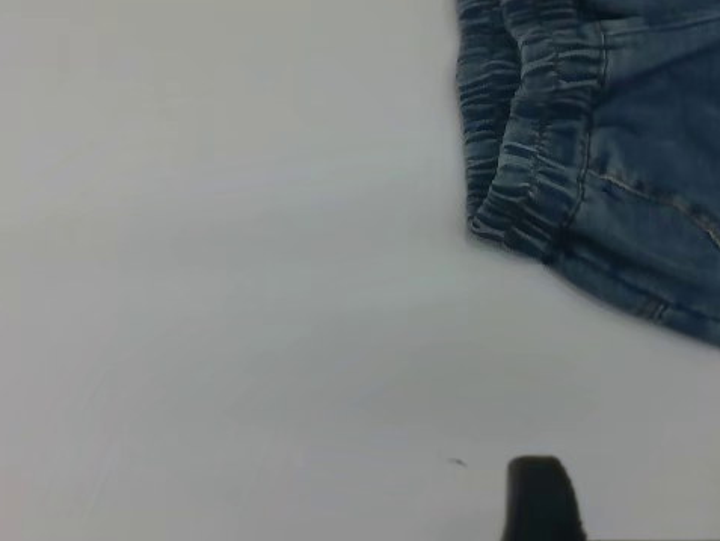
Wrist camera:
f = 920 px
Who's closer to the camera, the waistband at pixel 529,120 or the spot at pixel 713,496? the spot at pixel 713,496
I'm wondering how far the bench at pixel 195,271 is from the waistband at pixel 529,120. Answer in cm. 18.6 centimetres
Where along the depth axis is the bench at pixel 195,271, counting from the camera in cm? 47.2 centimetres
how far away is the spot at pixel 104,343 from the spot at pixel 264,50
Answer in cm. 20.5 centimetres
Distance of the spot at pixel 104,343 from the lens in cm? 45.2 centimetres
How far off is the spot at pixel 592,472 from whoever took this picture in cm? 39.3 centimetres
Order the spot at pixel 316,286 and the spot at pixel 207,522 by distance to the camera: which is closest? the spot at pixel 207,522
